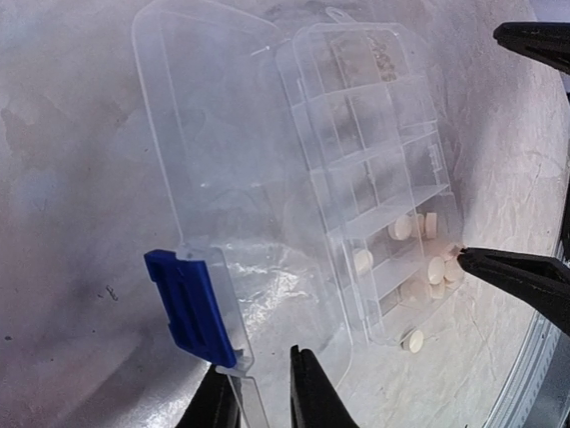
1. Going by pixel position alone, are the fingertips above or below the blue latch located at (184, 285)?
below
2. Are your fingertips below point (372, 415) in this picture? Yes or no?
no
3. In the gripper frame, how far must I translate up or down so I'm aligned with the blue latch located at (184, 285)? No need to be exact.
up: 4 cm
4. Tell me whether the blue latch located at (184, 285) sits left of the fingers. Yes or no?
yes
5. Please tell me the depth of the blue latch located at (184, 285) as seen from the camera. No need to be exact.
7 cm
